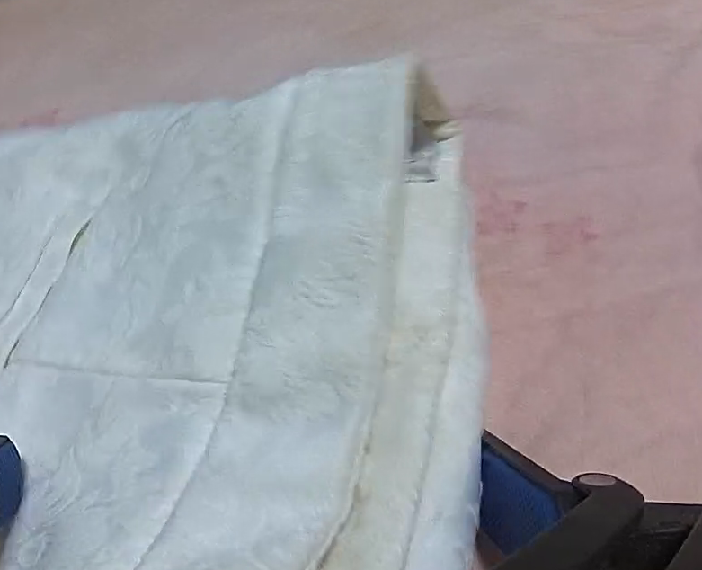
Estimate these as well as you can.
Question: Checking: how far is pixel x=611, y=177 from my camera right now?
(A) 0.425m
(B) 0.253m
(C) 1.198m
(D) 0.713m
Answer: (B)

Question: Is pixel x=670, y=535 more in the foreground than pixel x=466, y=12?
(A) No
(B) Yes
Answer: (B)

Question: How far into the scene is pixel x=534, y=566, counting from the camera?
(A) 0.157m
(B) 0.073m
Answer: (B)

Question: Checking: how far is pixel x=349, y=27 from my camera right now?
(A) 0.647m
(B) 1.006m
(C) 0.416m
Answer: (C)

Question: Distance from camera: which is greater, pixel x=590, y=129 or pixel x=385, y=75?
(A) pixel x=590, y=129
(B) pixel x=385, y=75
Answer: (A)

